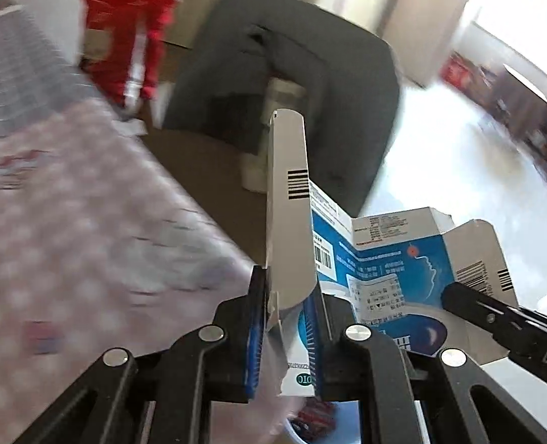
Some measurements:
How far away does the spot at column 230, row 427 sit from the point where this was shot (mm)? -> 144 mm.
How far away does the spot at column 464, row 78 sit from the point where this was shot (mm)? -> 3123 mm.
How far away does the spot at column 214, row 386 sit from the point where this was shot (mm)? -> 68 mm.
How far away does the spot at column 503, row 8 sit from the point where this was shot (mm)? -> 2430 mm.
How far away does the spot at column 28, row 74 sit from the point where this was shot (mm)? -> 289 mm.
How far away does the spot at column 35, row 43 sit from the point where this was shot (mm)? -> 346 mm.
